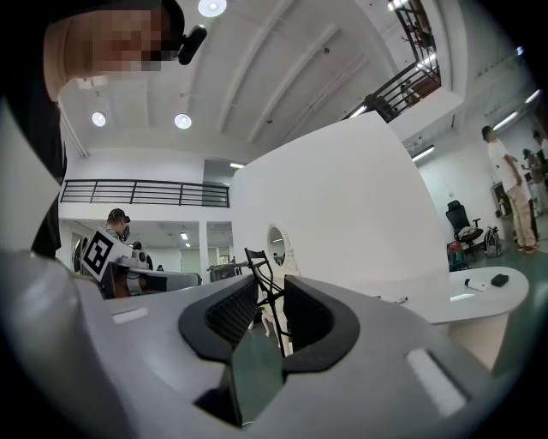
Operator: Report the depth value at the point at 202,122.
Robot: 388.1 cm
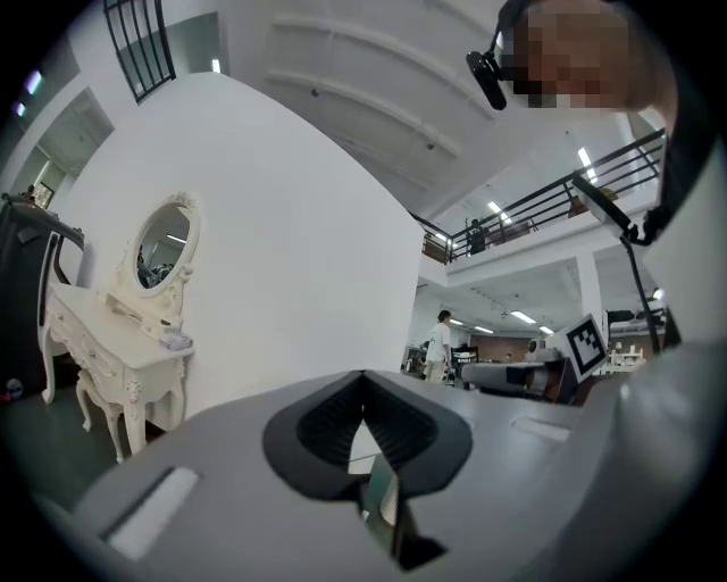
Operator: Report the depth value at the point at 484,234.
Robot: 282.8 cm
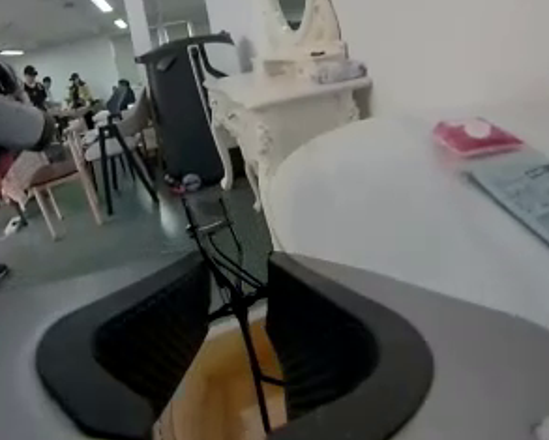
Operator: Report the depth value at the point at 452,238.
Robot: 21.3 cm
